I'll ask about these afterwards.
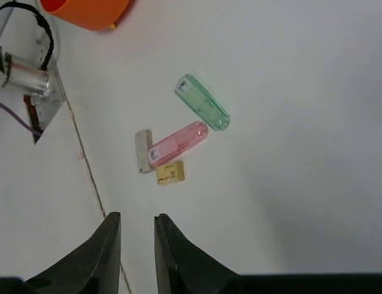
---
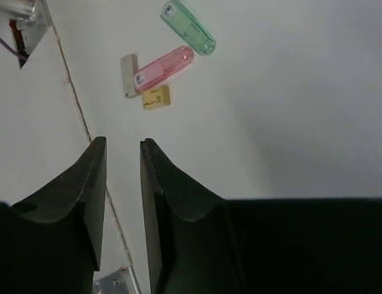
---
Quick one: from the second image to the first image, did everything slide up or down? Down
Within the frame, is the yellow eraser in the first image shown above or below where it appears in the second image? Below
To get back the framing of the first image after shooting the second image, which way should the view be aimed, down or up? Up
